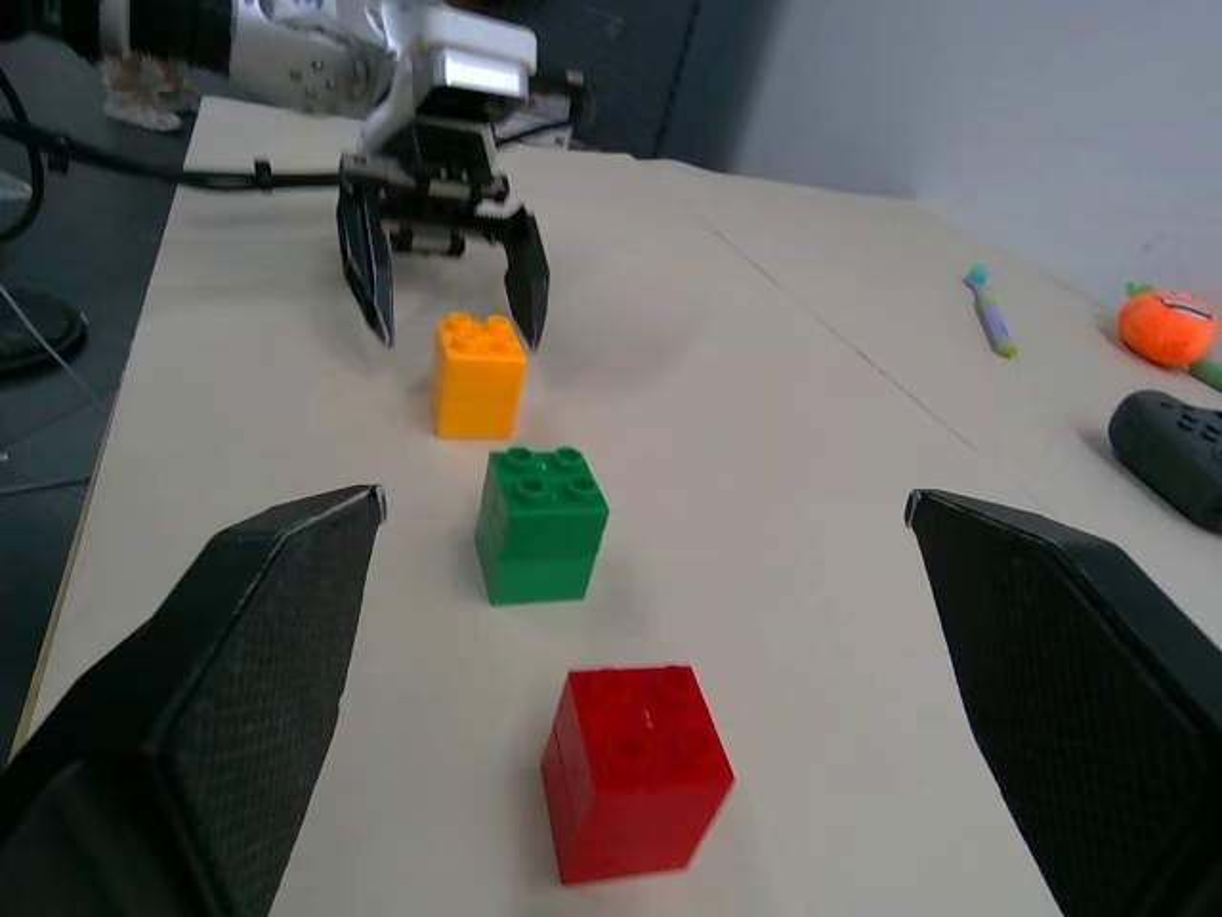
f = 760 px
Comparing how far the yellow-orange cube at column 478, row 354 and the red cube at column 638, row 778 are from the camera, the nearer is the red cube.
